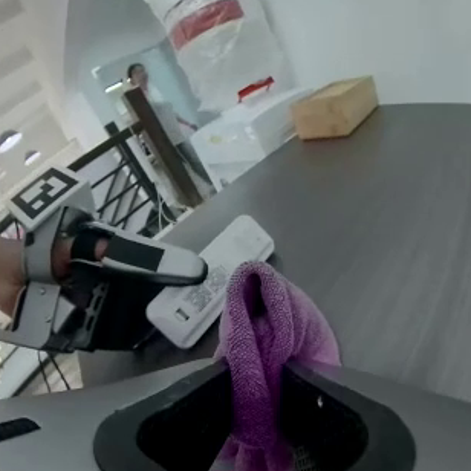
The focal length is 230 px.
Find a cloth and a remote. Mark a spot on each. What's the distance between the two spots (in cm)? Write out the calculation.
Cloth: at (263, 344), depth ≈ 9.7 cm
Remote: at (211, 280), depth ≈ 18.3 cm
Offset across the image ≈ 4.2 cm
Depth offset = 18.3 - 9.7 = 8.6 cm
Straight-line distance = √(offset across the image² + depth offset²) = √(4.2² + 8.6²) = 9.6 cm
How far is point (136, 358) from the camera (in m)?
0.20
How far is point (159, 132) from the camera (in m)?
1.76
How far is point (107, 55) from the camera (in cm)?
288.4
